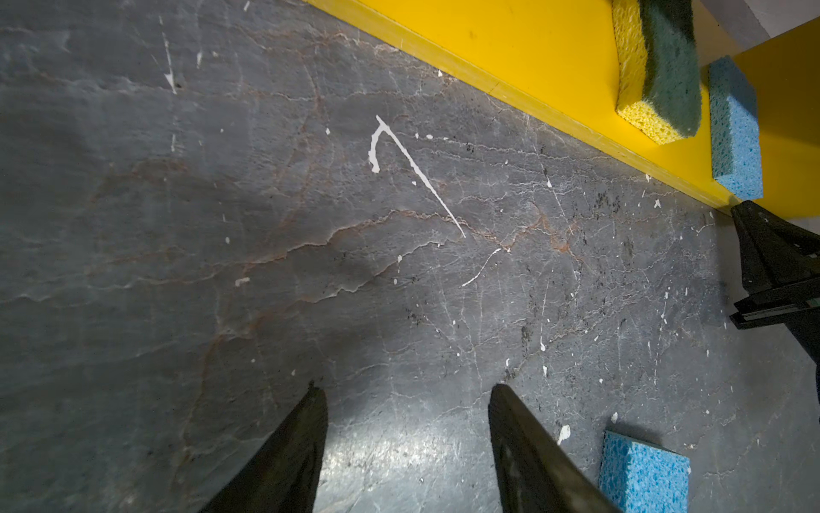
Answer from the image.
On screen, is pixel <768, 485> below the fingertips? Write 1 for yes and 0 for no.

1

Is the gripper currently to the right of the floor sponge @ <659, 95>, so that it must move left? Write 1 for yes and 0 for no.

0

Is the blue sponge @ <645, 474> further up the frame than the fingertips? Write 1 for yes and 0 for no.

0

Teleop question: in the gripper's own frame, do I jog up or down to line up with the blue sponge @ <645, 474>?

down

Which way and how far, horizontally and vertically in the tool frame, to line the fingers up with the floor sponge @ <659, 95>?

right 16.7 cm, then up 8.6 cm

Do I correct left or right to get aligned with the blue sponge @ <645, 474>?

right

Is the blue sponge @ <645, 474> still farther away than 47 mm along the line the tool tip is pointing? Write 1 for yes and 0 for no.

0

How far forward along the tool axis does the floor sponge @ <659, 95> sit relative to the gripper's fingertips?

15.0 cm

